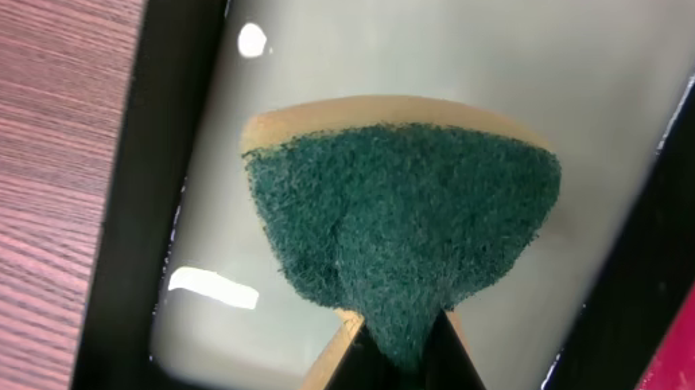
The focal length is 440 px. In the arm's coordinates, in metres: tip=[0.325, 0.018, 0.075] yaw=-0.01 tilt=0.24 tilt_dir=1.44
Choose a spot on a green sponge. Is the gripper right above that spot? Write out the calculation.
Green sponge: at (402, 227)
Going straight down, the gripper lands at: (404, 334)
Gap right in the picture ≈ -0.001 m
Gap up in the picture ≈ 0.026 m
Picture right, in the arm's axes = (cos(yaw), sin(yaw)) = (cos(-0.01), sin(-0.01)) = (1.000, -0.010)
Picture up, in the arm's axes = (-sin(yaw), cos(yaw)) = (0.010, 1.000)
Move = gap right × picture right + gap up × picture up = -0.001 × (1.000, -0.010) + 0.026 × (0.010, 1.000) = (-0.001, 0.026) m
Goal = tip + move = (0.325, 0.018) + (-0.001, 0.026) = (0.324, 0.044) m
Length of the move = √((-0.001)² + 0.026²) = 0.026 m
Lined up (within 0.02 m)? 0.026 ≥ 0.02, so no
